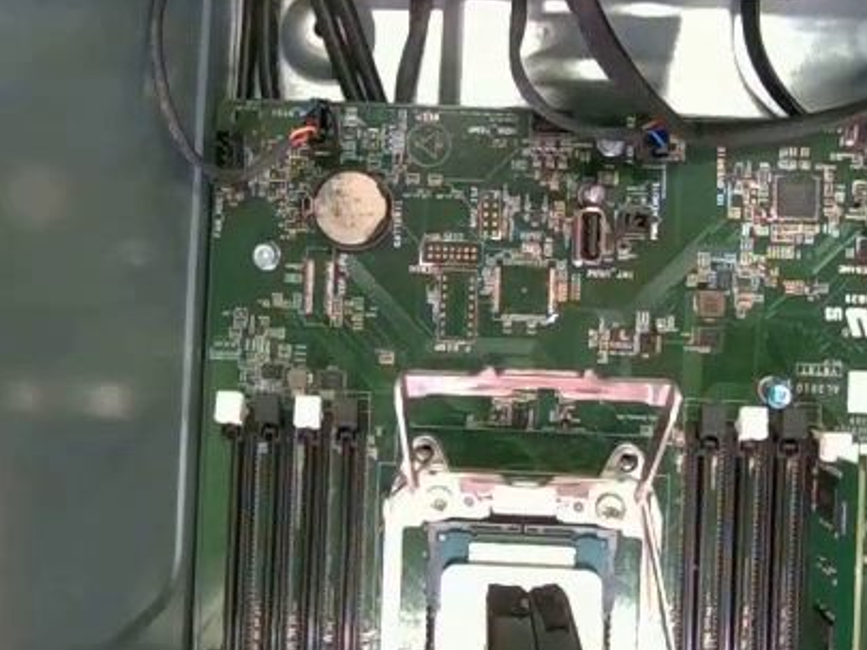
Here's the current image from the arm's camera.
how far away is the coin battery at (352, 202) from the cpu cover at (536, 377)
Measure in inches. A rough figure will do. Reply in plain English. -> The distance from the cpu cover to the coin battery is 3 inches.
